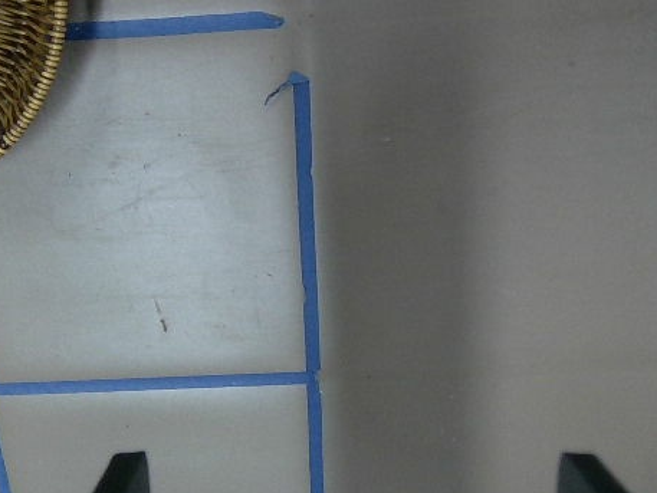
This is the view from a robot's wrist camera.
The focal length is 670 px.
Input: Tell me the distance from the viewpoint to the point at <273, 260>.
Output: The camera is 0.441 meters from the point at <273, 260>.
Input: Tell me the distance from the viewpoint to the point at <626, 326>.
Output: The camera is 0.466 meters from the point at <626, 326>.
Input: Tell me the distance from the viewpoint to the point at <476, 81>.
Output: The camera is 0.407 meters from the point at <476, 81>.
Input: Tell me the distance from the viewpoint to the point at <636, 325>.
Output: The camera is 0.466 meters from the point at <636, 325>.
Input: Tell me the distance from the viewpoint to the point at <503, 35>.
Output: The camera is 0.399 meters from the point at <503, 35>.
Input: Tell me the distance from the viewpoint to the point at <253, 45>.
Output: The camera is 0.395 meters from the point at <253, 45>.
